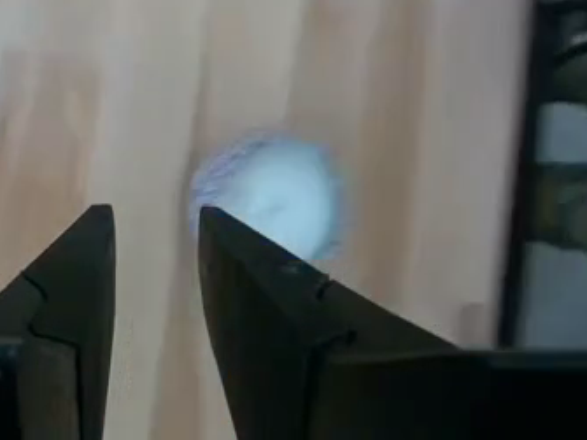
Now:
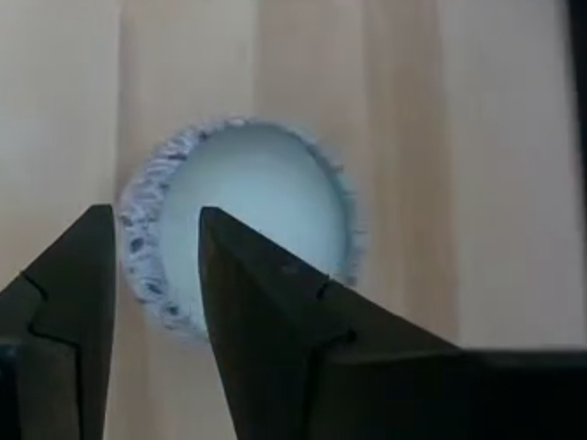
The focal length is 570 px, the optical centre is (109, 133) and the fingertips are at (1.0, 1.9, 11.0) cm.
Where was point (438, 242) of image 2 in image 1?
[399, 235]
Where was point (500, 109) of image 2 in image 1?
[461, 134]
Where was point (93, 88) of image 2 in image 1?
[179, 103]
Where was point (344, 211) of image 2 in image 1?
[337, 208]
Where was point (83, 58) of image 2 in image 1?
[174, 82]
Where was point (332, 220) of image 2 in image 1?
[327, 216]
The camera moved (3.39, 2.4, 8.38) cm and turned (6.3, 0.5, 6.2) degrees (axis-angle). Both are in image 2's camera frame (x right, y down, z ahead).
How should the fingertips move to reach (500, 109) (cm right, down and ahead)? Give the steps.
In image 1: (461, 134)
Lens distortion: small
Corrected for the turn = (461, 134) rotated by (-6.3, -0.5, -6.2) degrees = (457, 159)
Disparity in y = 159 - 109 = 50 px
Pixels from centre = 159 - 133 = 26 px
Depth = (focal length * move down - pixels from centre * move ahead) / disparity = (570 * 2.4 - 26 * 8.38) / 50 = (1368 - 217.88) / 50 = 1150.12 / 50 = 23.0 cm
Right of the camera: about 16.0 cm
Down from the camera: about -1.0 cm
From the fingertips = (right, down, depth) - fingertips = (16.0, -1.0, 23.0) - (1.0, 1.9, 11.0) = (15.0, -2.9, 12.0) cm
Between the fingers? no
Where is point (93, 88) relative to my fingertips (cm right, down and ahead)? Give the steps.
In image 1: (179, 103)
Lens distortion: small
Corrected for the turn = (179, 103) rotated by (-6.3, -0.5, -6.2) degrees = (174, 159)
Disparity in x = 174 - 93 = 81 px
Pixels from centre = 174 - 109 = 65 px
Depth = (focal length * move right - pixels from centre * move ahead) / disparity = (570 * 3.39 - 65 * 8.38) / 81 = (1932.3 - 544.7) / 81 = 1387.6 / 81 = 17.1 cm
Right of the camera = (x - centre x) * depth / focal length = (93 - 109) * 17.1 / 570 = -0.5 cm
Down from the camera = (y - centre y) * depth / focal length = (88 - 133) * 17.1 / 570 = -1.4 cm
From the fingertips = (right, down, depth) - fingertips = (-0.5, -1.4, 17.1) - (1.0, 1.9, 11.0) = (-1.5, -3.3, 6.1) cm
Between the fingers? no
